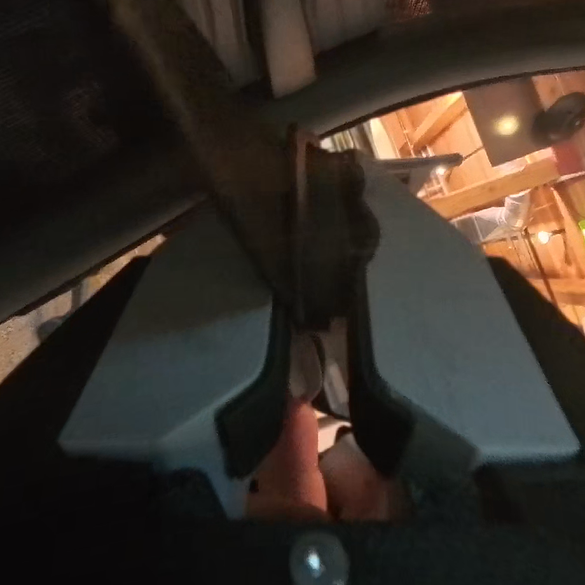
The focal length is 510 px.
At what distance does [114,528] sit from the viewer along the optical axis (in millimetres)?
62

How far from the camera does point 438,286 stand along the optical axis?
3.47 inches

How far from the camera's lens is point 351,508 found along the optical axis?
0.174 m

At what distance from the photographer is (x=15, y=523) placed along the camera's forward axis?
64 mm

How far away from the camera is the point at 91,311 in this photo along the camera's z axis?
0.087 metres

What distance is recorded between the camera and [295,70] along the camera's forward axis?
6.37 inches

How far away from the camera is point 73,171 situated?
7.15 inches

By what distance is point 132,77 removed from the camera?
0.477ft
